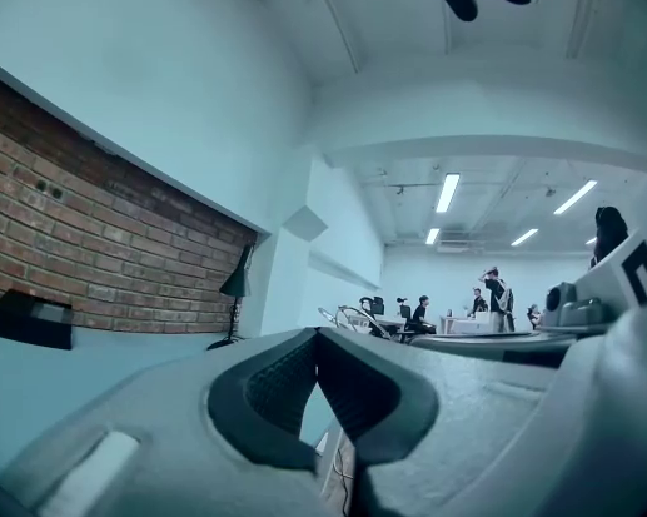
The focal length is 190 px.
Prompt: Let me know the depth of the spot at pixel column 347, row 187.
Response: The image puts the spot at pixel column 347, row 187 at a depth of 2.55m.

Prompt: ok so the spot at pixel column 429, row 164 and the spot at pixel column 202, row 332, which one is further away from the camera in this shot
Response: Seen from the camera, of the spot at pixel column 429, row 164 and the spot at pixel column 202, row 332 the further one is the spot at pixel column 429, row 164.

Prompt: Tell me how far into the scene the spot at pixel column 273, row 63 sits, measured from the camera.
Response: The spot at pixel column 273, row 63 appears at a camera distance of 0.95m.

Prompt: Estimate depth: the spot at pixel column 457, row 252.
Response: The scene depth at the spot at pixel column 457, row 252 is 4.80m.

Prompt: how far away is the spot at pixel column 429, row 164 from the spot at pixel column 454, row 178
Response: The actual distance between the spot at pixel column 454, row 178 and the spot at pixel column 429, row 164 is close to 0.44m.

